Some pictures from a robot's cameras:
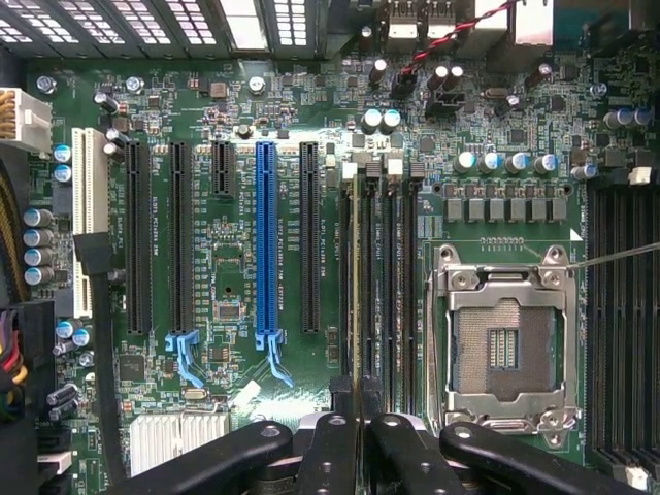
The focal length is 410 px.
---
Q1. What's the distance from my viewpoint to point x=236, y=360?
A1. Somewhere near 198 mm.

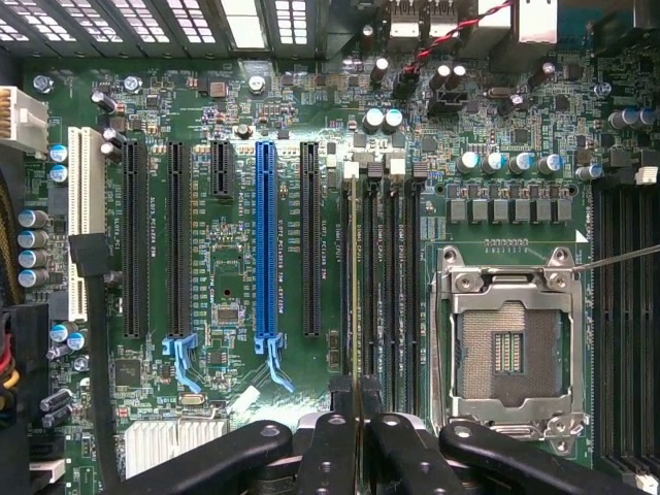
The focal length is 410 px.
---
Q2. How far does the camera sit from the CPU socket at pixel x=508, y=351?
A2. It's roughly 196 mm from the lens.

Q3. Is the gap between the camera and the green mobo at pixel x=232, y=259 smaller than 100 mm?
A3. nope

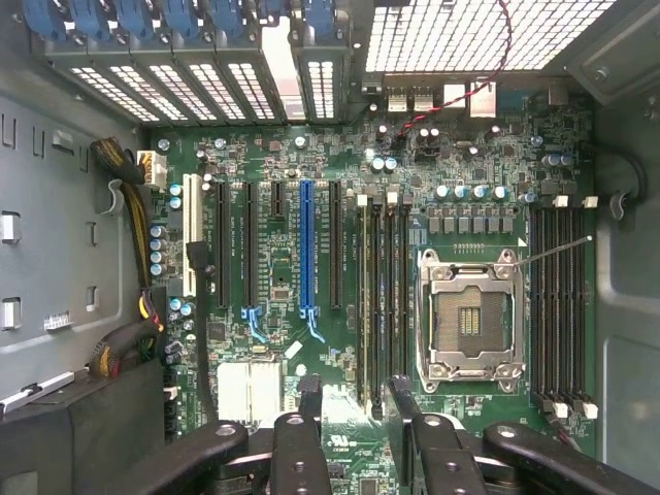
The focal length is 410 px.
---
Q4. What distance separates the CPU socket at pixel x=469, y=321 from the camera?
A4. I'd estimate 289 mm.

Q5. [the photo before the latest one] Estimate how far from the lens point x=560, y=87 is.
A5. Estimated at 200 mm.

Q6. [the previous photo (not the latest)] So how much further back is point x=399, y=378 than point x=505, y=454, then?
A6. Something like 104 mm.

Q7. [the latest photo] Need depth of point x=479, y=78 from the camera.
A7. That's 262 mm.

